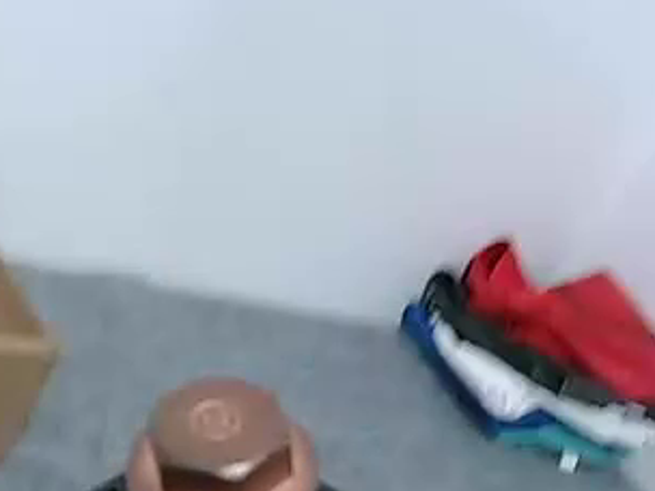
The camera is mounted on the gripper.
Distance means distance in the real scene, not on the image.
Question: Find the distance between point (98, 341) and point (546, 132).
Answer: roughly 0.388 metres

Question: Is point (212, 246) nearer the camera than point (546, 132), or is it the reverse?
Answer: point (212, 246)

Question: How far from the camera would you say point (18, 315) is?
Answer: roughly 0.415 metres

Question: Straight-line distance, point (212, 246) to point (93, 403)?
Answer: roughly 0.186 metres

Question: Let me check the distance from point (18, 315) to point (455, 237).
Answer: roughly 0.425 metres

